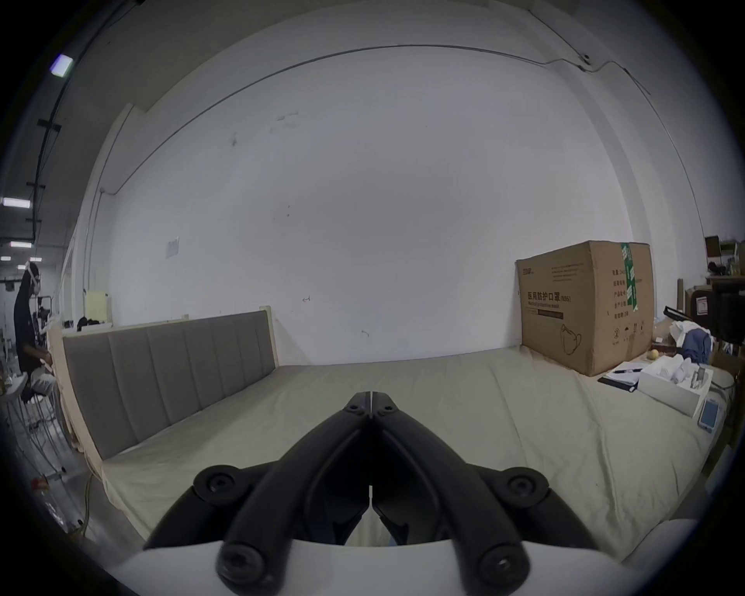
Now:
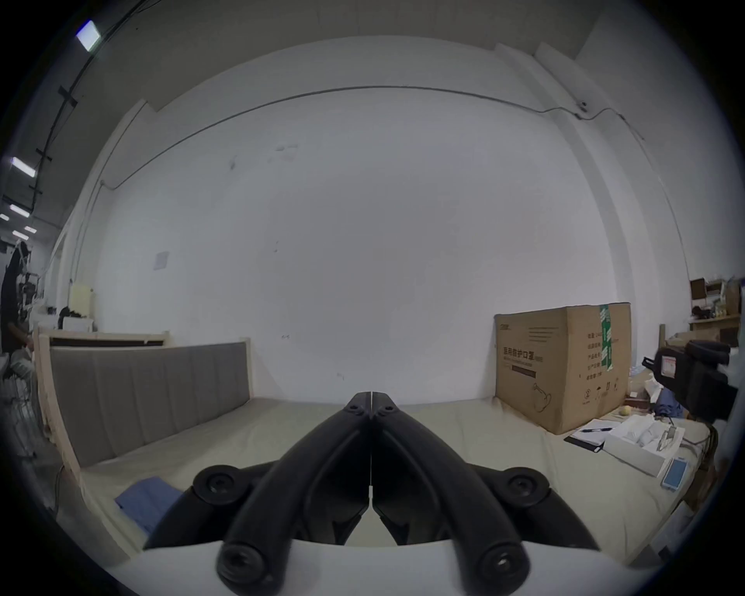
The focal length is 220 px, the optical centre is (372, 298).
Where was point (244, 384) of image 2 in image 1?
[268, 353]
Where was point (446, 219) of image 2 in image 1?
[457, 168]
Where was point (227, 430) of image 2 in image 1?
[254, 398]
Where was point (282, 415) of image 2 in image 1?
[309, 378]
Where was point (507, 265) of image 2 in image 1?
[523, 210]
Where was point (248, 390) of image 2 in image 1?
[272, 358]
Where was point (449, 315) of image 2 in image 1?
[470, 263]
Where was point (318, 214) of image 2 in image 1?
[326, 175]
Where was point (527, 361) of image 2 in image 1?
[553, 303]
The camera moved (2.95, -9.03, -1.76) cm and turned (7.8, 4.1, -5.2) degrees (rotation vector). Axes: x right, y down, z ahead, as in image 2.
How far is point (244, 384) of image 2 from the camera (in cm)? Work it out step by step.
Same point in image 1: (268, 353)
Lens distortion: too large to triangulate
Depth ~ 110.9 cm
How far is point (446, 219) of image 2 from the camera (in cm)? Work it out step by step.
Same point in image 1: (457, 168)
Lens distortion: too large to triangulate
Depth ~ 128.8 cm
